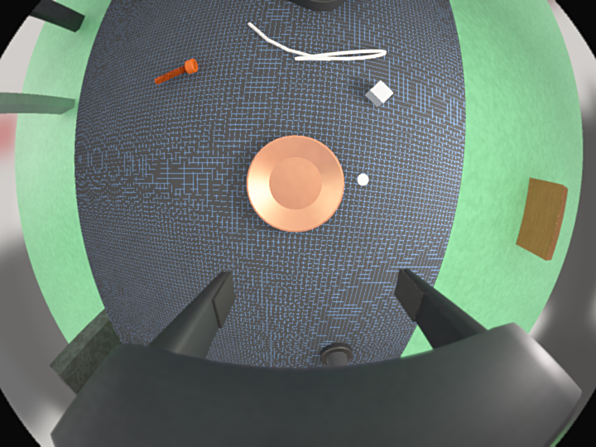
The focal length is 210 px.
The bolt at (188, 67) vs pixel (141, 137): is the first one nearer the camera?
yes

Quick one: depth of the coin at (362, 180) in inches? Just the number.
14.9

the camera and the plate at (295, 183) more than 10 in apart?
yes

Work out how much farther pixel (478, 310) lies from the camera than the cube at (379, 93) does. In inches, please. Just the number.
46.3

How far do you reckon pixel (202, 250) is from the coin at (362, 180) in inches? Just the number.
14.1

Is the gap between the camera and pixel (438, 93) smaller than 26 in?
yes

